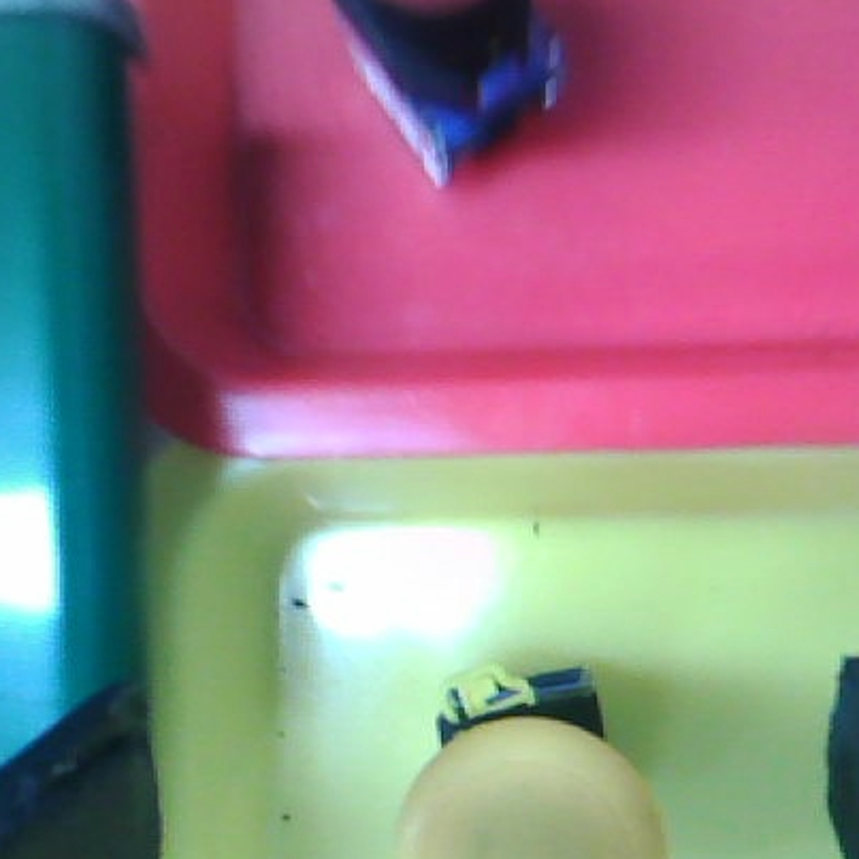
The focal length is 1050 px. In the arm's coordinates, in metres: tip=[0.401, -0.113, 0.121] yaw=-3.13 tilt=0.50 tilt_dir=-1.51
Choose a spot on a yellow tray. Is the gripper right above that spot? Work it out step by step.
Yellow tray: pixel (712, 578)
Where the gripper would land: (512, 730)
Offset right in the image ≈ 0.039 m
Offset up in the image ≈ 0.023 m
Image right, in the arm's axes = (cos(yaw), sin(yaw)) = (cos(-3.13), sin(-3.13)) = (-1.000, -0.012)
Image up, in the arm's axes = (-sin(yaw), cos(yaw)) = (0.012, -1.000)
Move = offset right × image right + offset up × image up = 0.039 × (-1.000, -0.012) + 0.023 × (0.012, -1.000) = (-0.039, -0.023) m
New position = tip + move = (0.401, -0.113) + (-0.039, -0.023) = (0.362, -0.136) m
Length of the move = √((-0.039)² + (-0.023)²) = 0.045 m
Lined up (within 0.02 m)? 0.045 ≥ 0.02, so no
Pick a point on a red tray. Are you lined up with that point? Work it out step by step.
Red tray: pixel (832, 209)
Where the gripper would land: (512, 730)
Offset right in the image ≈ 0.066 m
Offset up in the image ≈ 0.096 m
Image right, in the arm's axes = (cos(yaw), sin(yaw)) = (cos(-3.13), sin(-3.13)) = (-1.000, -0.012)
Image up, in the arm's axes = (-sin(yaw), cos(yaw)) = (0.012, -1.000)
Move = offset right × image right + offset up × image up = 0.066 × (-1.000, -0.012) + 0.096 × (0.012, -1.000) = (-0.065, -0.097) m
New position = tip + move = (0.401, -0.113) + (-0.065, -0.097) = (0.336, -0.210) m
Length of the move = √((-0.065)² + (-0.097)²) = 0.117 m
Lined up (within 0.02 m)? 0.117 ≥ 0.02, so no
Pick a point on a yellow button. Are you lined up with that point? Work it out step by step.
Yellow button: pixel (533, 855)
Where the gripper would land: (512, 730)
Offset right in the image ≈ 0.002 m
Offset up in the image ≈ -0.016 m
Image right, in the arm's axes = (cos(yaw), sin(yaw)) = (cos(-3.13), sin(-3.13)) = (-1.000, -0.012)
Image up, in the arm's axes = (-sin(yaw), cos(yaw)) = (0.012, -1.000)
Move = offset right × image right + offset up × image up = 0.002 × (-1.000, -0.012) + (-0.016) × (0.012, -1.000) = (-0.002, 0.016) m
New position = tip + move = (0.401, -0.113) + (-0.002, 0.016) = (0.399, -0.097) m
Length of the move = √((-0.002)² + 0.016²) = 0.016 m
Lined up (within 0.02 m)? 0.016 < 0.02, so yes
